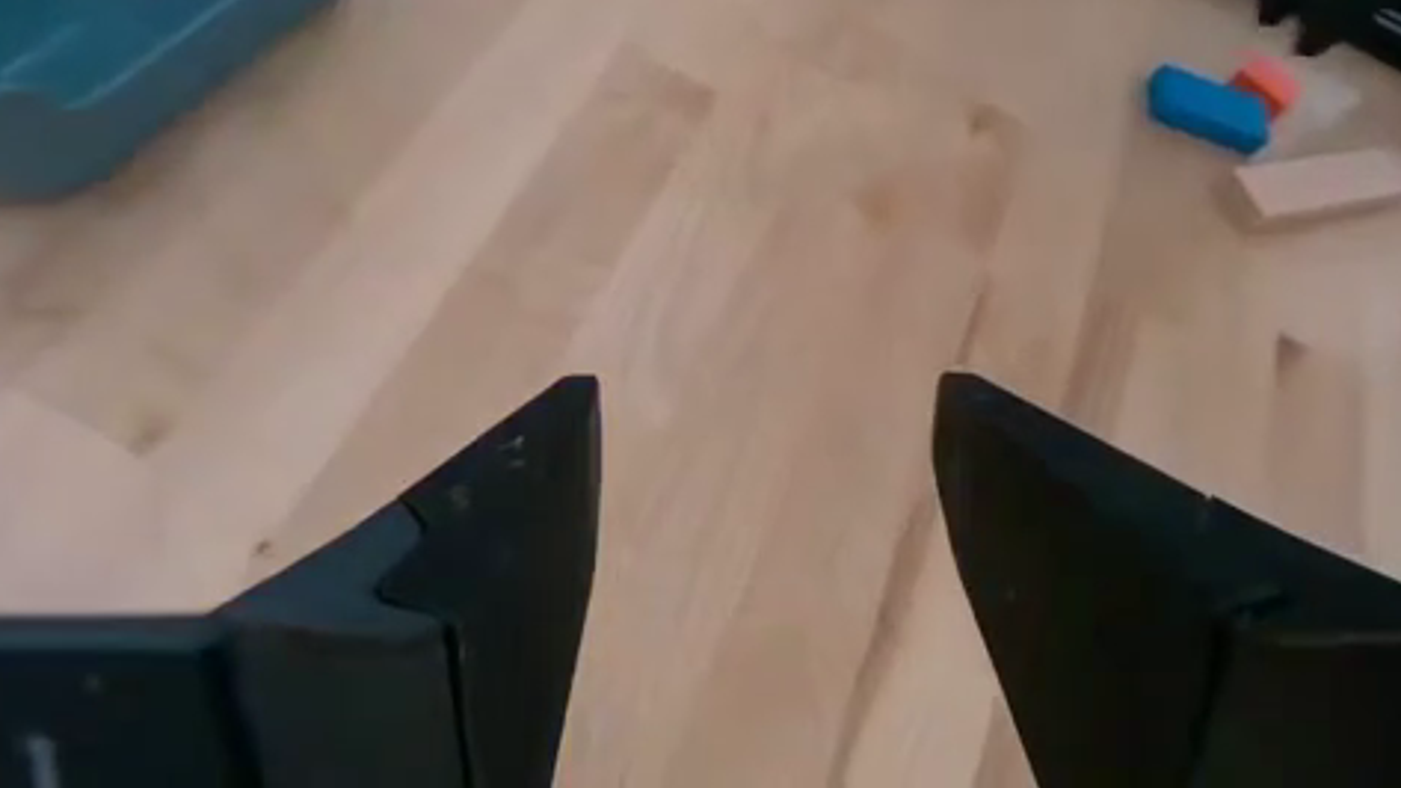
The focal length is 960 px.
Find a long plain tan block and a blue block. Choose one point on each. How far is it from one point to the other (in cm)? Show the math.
Long plain tan block: pixel (1295, 194), depth ≈ 47.8 cm
Blue block: pixel (1204, 108), depth ≈ 49.0 cm
Offset across the image ≈ 6.0 cm
Depth offset = 49.0 − 47.8 = 1.2 cm
Straight-line distance = √(offset across the image² + depth offset²) = √(6.0² + 1.2²) = 6.1 cm
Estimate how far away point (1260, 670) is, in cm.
5.5
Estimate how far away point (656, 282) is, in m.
0.374
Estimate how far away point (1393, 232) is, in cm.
50.2
